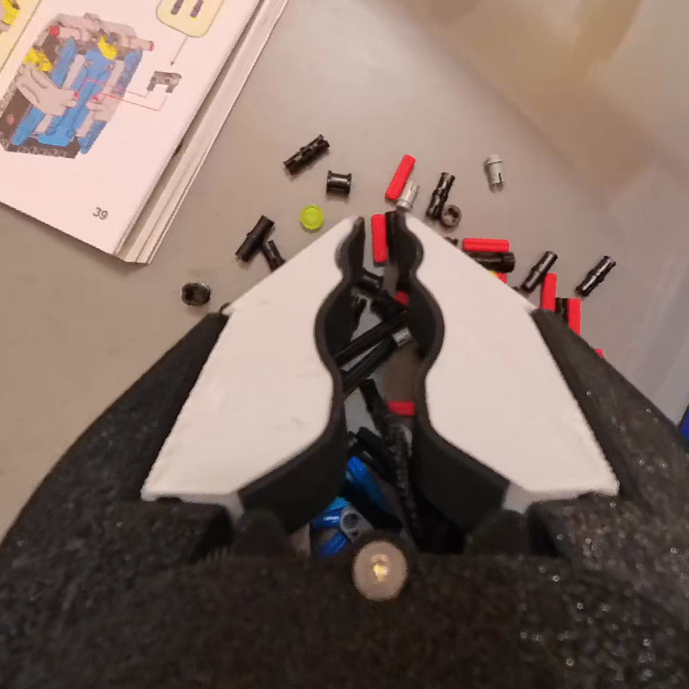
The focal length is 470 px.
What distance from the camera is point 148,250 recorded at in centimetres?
15.4

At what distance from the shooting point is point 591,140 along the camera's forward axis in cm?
15.5

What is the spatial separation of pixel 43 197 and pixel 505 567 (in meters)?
0.158

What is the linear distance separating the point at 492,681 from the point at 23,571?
5.3cm

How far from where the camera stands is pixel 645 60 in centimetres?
15.1

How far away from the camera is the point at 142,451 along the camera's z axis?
0.075 metres

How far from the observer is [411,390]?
0.165 m

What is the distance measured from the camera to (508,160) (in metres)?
0.156

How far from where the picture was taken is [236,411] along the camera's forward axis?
0.079 meters

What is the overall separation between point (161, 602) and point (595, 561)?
0.159ft

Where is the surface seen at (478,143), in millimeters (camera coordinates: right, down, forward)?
(48, -72, 154)

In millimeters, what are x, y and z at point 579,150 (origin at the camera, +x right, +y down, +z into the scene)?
(87, -72, 156)

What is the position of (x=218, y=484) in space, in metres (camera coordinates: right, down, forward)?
(-0.016, 0.018, 0.070)

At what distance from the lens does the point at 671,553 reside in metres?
0.058

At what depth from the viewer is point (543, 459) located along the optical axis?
0.069 metres
